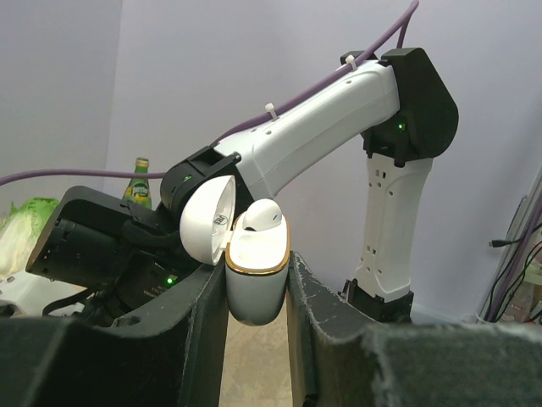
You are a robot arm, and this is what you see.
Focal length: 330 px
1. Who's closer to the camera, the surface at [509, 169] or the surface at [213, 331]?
the surface at [213, 331]
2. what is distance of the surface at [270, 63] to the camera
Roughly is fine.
~30 inches
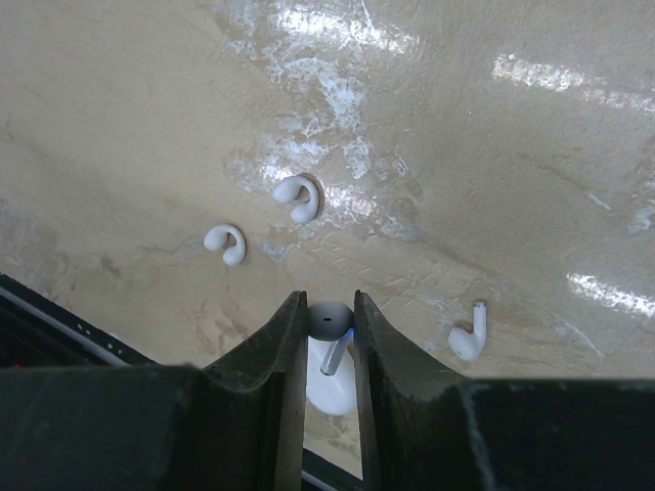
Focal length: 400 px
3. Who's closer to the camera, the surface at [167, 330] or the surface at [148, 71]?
the surface at [148, 71]
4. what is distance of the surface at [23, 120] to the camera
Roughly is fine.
~13 inches
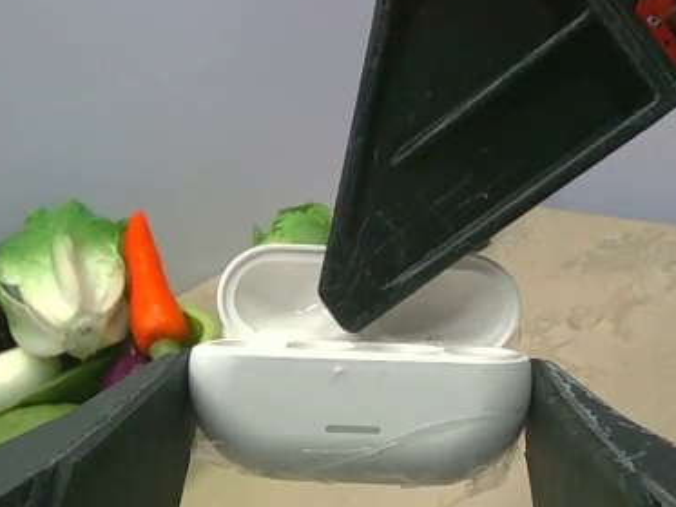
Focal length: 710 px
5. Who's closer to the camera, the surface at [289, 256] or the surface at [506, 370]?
the surface at [506, 370]
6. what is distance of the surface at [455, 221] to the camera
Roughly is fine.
~6 inches
